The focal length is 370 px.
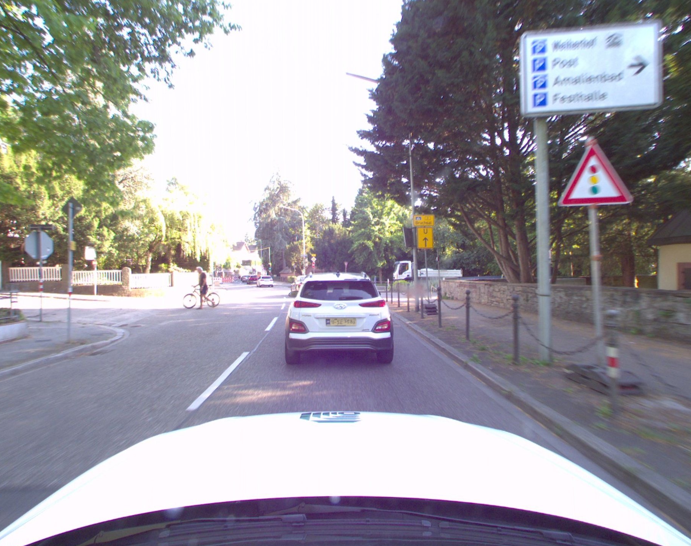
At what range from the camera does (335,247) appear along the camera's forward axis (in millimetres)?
50839

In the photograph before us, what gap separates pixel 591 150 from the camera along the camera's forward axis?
15.4 feet

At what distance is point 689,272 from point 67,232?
26539 mm

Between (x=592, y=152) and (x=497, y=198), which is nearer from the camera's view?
(x=592, y=152)

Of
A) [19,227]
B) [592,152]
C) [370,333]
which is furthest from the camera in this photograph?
[19,227]

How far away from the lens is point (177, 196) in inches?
927

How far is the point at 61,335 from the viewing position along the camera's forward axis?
29.9 feet

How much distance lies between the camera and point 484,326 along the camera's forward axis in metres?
9.40

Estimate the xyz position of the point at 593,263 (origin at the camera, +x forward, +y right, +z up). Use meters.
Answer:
(22.58, 14.52, 0.57)

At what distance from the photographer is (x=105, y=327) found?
37.5 feet

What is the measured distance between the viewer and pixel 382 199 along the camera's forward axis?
57.4 ft

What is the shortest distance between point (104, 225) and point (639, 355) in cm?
2412

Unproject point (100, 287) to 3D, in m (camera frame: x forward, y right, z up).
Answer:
(20.52, -14.18, -0.84)

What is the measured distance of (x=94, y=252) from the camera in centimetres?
2019

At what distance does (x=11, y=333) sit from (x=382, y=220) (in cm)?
4360

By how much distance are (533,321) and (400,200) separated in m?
8.66

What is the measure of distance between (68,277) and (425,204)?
20.1 m

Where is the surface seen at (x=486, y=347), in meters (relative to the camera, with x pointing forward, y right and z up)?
(6.95, 2.58, -1.36)

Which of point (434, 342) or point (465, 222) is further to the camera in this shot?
point (465, 222)

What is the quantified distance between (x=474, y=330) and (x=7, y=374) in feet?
30.2

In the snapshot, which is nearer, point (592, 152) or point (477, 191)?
point (592, 152)

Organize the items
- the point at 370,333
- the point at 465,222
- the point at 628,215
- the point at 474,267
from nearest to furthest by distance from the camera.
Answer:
the point at 370,333, the point at 628,215, the point at 465,222, the point at 474,267

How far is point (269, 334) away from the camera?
9.17 meters
